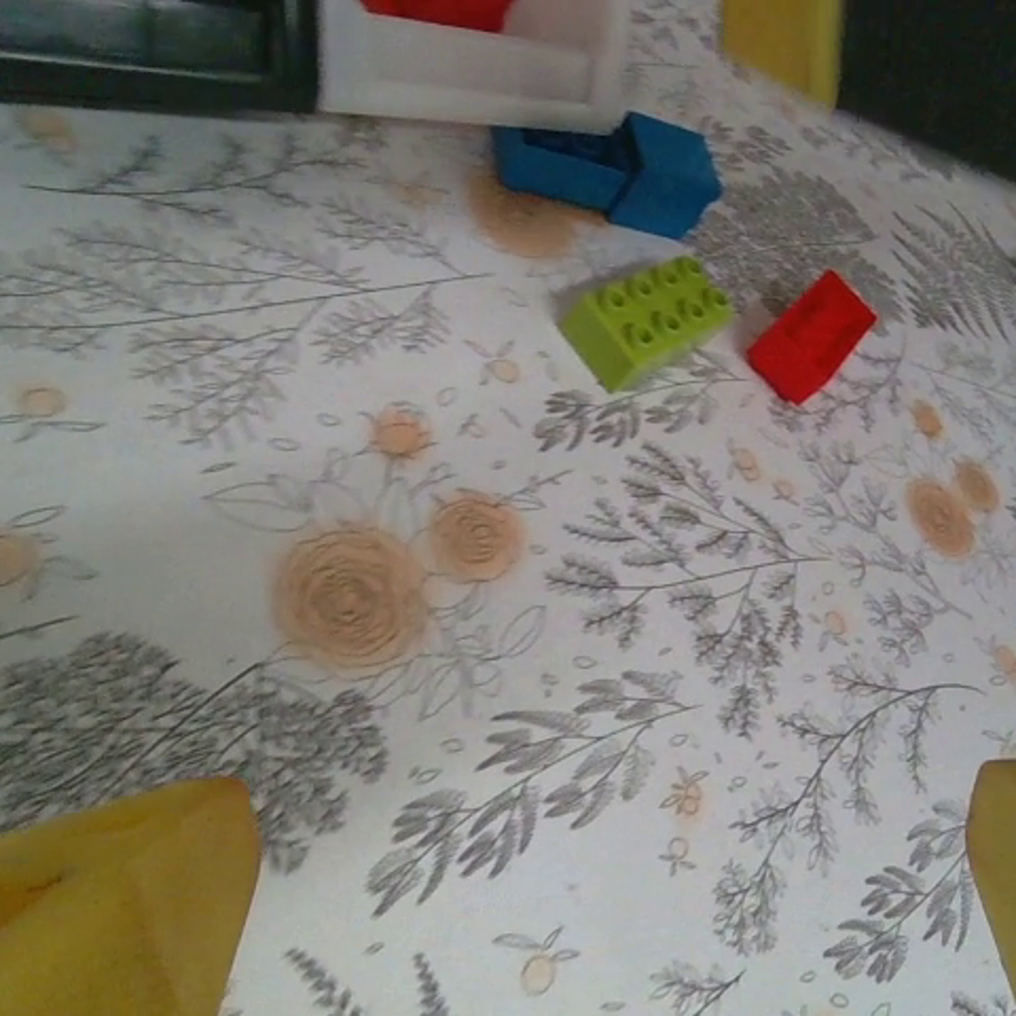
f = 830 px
Relative to the loose red brick at [813, 335], is the camera's pointing error a leftward one?
A. no
B. yes
=> B.
Leave the leftmost of the two items and take the other. Which one gets taken, the loose red brick at [813, 335] or the loose green brick at [642, 320]?
A. the loose green brick
B. the loose red brick
=> B.
